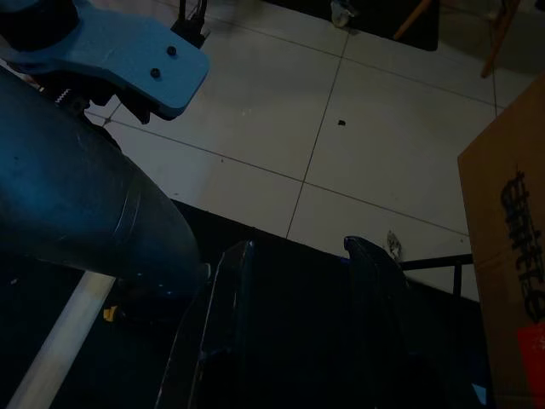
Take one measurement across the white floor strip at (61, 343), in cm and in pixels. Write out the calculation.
Real size ~ 6.9 cm
Edges: (48, 336), (77, 352)
Size in pixels = sqrt((77 - 48)**2 + (352 - 336)**2) = 33 px
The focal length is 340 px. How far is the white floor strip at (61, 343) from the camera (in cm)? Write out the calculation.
Distance = focal length * real size / size in pixels = 340 * 6.9 / 33 = 71.1 cm
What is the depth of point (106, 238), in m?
0.23
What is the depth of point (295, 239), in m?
0.88
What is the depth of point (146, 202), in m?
0.26
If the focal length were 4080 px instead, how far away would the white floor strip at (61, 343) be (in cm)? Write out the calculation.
Distance = focal length * real size / size in pixels = 4080 * 6.9 / 33 = 853.1 cm
